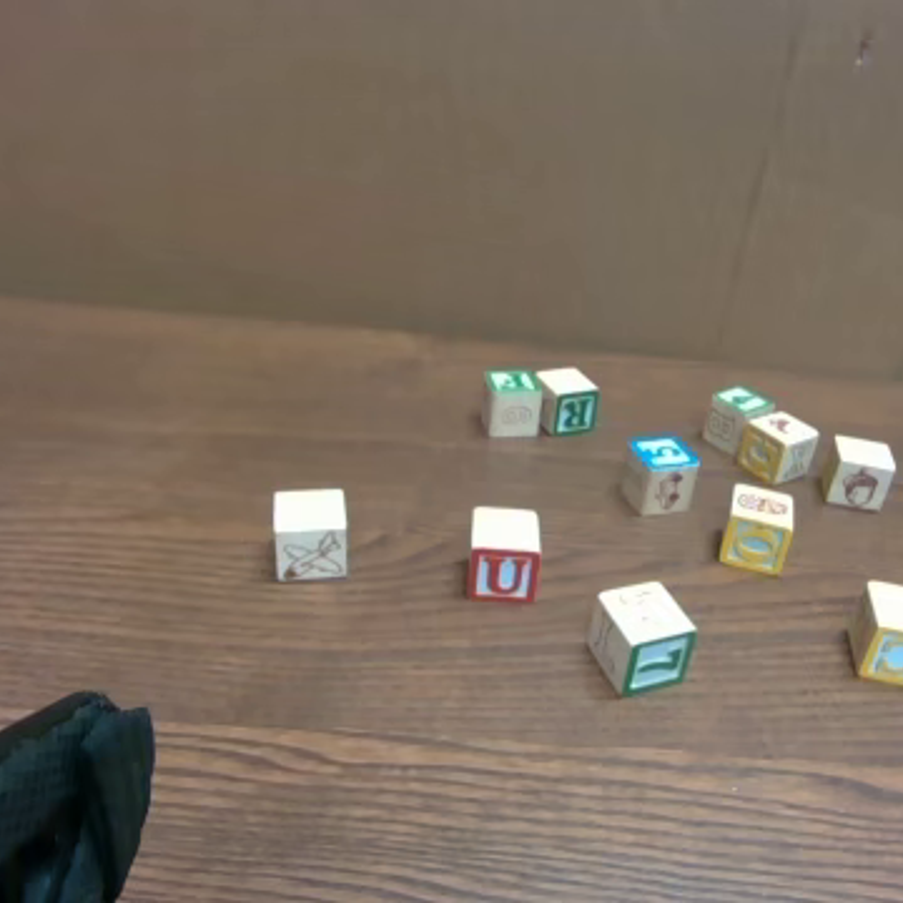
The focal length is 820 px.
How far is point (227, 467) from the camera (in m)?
0.432
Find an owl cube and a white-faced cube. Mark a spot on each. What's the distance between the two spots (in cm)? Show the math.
Owl cube: at (899, 625), depth ≈ 32.9 cm
White-faced cube: at (307, 512), depth ≈ 35.3 cm
Gap in the image plane ≈ 25.0 cm
Depth gap = 35.3 − 32.9 = 2.4 cm
Total distance = √(gap in the image plane² + depth gap²) = √(25.0² + 2.4²) = 25.1 cm
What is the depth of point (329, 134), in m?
0.565
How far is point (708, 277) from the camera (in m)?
0.599
